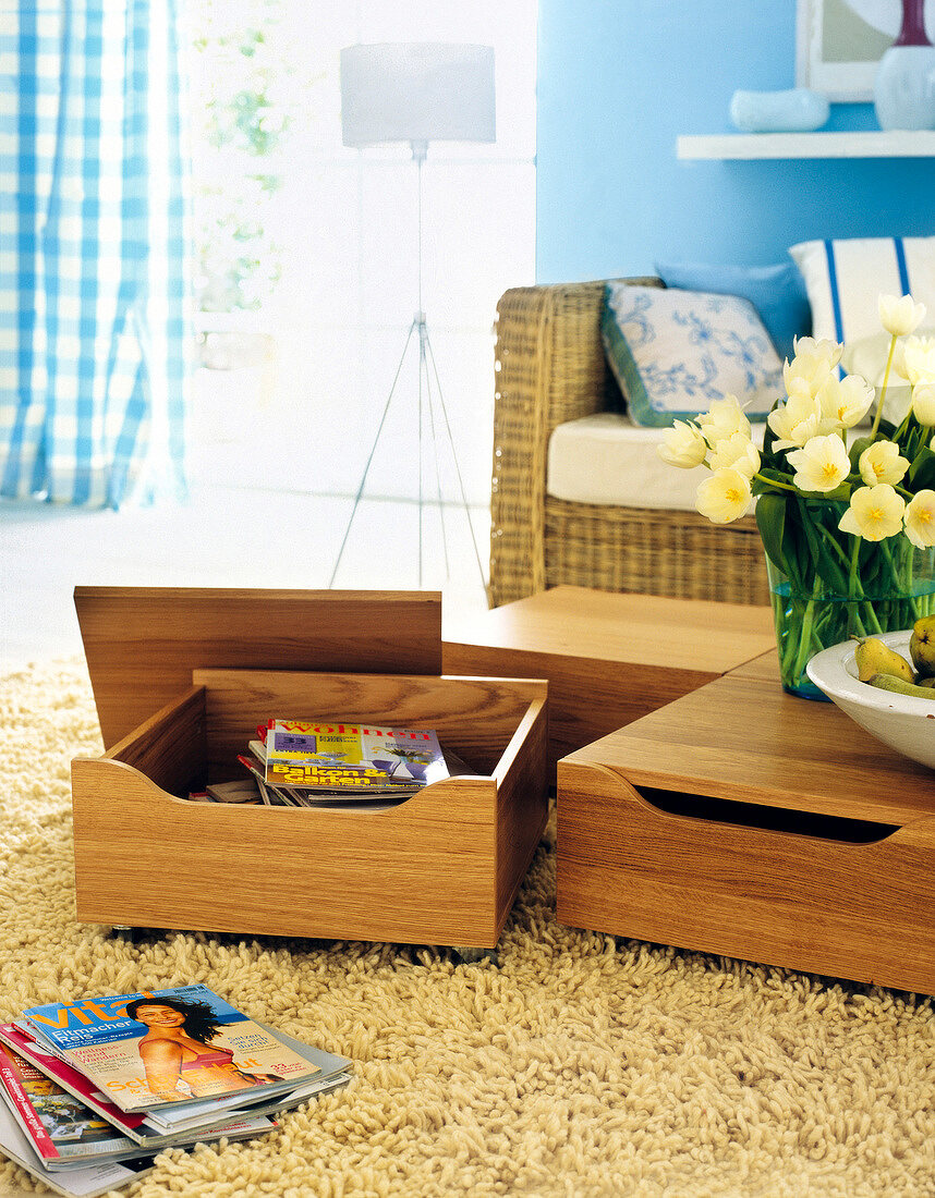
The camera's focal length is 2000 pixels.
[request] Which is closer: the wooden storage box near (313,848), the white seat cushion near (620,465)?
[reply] the wooden storage box
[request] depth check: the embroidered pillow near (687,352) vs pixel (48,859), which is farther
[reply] the embroidered pillow near (687,352)
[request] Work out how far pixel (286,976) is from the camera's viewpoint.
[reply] about 254 cm
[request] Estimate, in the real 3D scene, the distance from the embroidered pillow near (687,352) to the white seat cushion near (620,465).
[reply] about 34 cm
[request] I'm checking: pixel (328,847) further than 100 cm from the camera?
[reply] yes
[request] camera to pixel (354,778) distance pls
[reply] about 261 cm
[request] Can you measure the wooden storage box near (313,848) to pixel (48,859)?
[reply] about 49 cm
